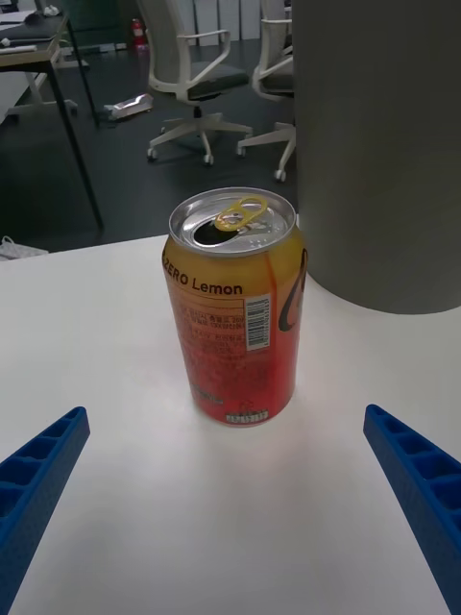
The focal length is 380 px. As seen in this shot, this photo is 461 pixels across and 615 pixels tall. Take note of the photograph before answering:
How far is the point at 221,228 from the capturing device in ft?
0.518

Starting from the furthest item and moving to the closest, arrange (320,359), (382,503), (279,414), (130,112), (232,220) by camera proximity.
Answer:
(130,112) > (320,359) > (279,414) > (382,503) > (232,220)

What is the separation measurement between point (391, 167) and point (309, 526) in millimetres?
198

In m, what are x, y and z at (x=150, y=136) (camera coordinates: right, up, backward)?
(-0.531, 1.162, -2.527)

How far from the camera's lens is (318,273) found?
309 millimetres

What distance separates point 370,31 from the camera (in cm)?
17.4

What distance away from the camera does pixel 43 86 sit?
364.8cm

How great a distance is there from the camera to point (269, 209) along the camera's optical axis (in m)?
0.165

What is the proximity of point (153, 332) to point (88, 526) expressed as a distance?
0.442 feet

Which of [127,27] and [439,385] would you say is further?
[127,27]

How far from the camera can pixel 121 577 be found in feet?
0.584

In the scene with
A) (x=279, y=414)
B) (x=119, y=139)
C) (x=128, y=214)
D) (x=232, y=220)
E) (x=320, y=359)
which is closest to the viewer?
(x=232, y=220)

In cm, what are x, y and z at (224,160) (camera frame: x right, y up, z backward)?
(-2.8, 85.6, -216.9)

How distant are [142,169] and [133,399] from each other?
7.088 feet

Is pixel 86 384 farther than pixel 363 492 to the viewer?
Yes

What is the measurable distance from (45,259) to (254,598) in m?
0.324

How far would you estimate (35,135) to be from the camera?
2.771 metres

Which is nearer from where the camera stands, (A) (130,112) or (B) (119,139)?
(B) (119,139)

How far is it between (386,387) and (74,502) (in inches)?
7.80

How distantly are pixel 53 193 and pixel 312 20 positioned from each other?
2.183 meters

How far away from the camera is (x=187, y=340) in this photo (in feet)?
0.603

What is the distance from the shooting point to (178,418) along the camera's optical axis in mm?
236

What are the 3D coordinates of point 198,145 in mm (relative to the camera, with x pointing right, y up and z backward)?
(-193, 1028, -2357)
